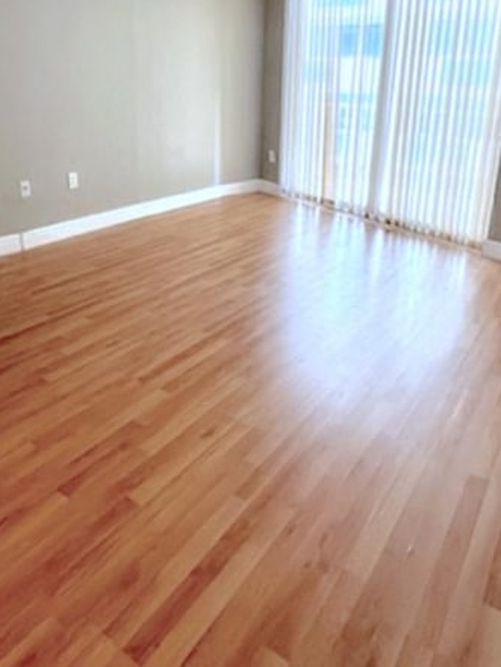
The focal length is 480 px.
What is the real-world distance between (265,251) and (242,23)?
8.44 ft

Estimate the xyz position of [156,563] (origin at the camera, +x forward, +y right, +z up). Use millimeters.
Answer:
(1470, -251, -582)

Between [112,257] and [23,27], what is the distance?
1.66 metres

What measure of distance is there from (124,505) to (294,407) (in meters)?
0.73

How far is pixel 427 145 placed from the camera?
3.58 metres

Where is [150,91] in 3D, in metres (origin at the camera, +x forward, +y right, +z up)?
(3.79, -0.87, 2.10)

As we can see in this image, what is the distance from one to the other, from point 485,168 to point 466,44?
91cm

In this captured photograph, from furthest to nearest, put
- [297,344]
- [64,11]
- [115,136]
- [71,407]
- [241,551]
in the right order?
[115,136] > [64,11] > [297,344] > [71,407] > [241,551]

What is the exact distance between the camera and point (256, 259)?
3.40m

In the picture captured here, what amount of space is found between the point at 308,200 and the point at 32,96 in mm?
2734

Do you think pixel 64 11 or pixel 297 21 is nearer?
pixel 64 11

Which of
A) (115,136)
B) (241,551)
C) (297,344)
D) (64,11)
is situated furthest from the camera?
(115,136)

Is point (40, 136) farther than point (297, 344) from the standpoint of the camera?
Yes

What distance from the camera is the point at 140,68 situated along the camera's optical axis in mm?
3618

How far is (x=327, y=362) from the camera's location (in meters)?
2.31

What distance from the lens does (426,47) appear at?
3275 millimetres

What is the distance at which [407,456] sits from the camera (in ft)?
6.04

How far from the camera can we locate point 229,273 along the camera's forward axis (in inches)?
125

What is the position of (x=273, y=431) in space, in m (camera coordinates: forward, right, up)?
(1.91, 0.08, -0.33)

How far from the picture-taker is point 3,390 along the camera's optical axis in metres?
2.06

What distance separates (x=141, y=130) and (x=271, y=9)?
77.7 inches

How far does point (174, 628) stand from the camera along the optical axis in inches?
52.7

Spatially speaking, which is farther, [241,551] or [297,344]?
[297,344]
